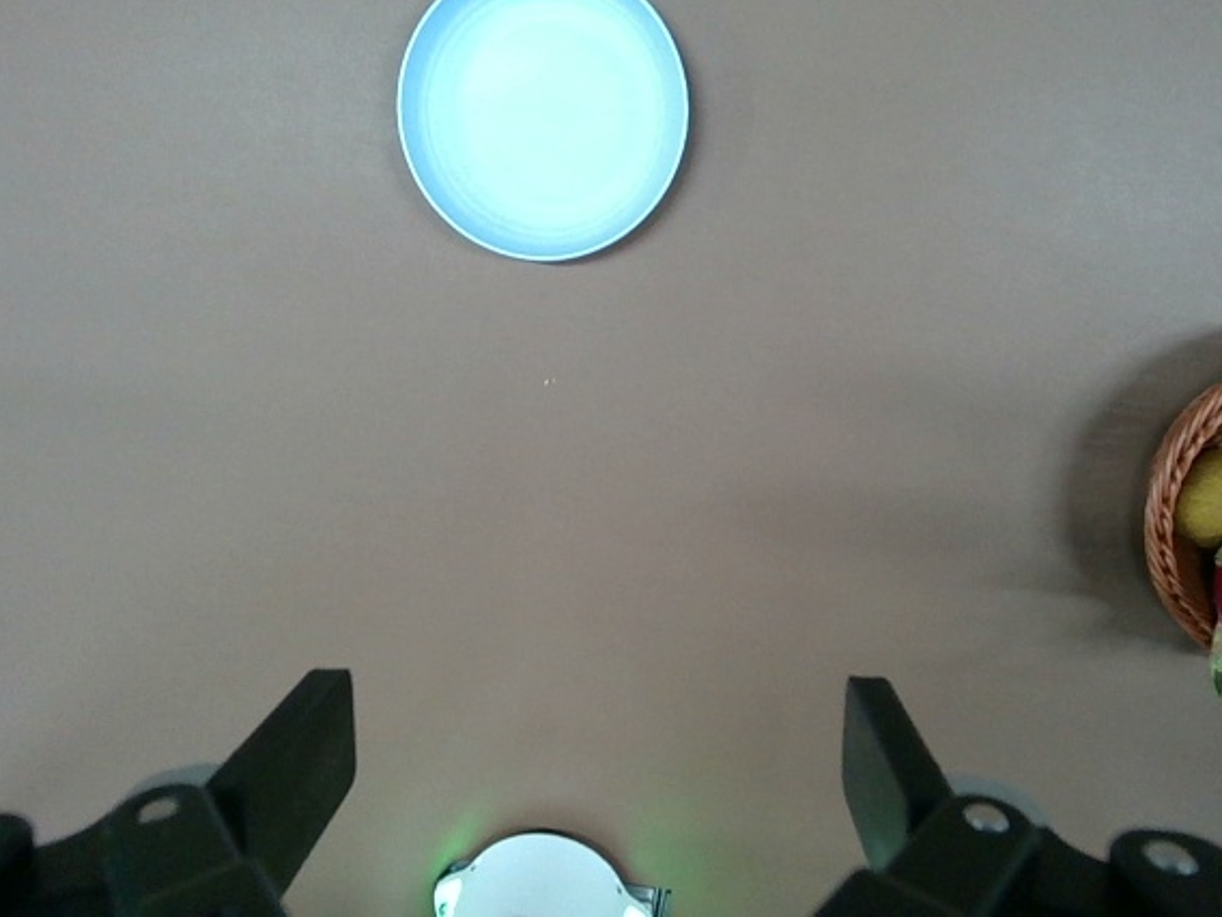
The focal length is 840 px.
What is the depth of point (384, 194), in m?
0.606
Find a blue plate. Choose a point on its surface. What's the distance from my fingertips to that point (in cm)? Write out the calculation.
Where the fingertips would meet: at (599, 725), depth ≈ 16.4 cm
Blue plate: at (543, 89), depth ≈ 57.9 cm
Forward = object depth - fingertip depth = 57.9 - 16.4 = 41.5 cm
Right of the fingertips ≈ -6.6 cm
Down from the fingertips ≈ -28.5 cm
Distance = sqrt(forward^2 + right^2 + down^2) = sqrt(41.5^2 + (-6.6)^2 + (-28.5)^2) = 50.8 cm
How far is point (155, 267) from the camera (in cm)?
62.6
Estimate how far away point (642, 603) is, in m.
0.662
